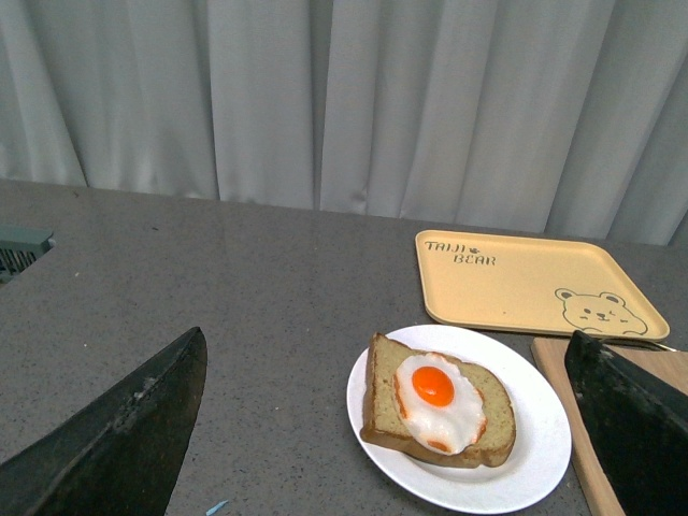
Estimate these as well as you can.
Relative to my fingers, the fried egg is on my right.
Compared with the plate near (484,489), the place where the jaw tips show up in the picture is higher.
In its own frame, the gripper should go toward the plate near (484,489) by 100 millimeters right and 252 millimeters down.
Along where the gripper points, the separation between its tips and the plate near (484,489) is 121 millimeters.
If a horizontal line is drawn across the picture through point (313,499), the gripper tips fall above it.
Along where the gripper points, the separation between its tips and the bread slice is 157 millimeters.
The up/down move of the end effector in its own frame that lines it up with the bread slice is 225 millimeters down.
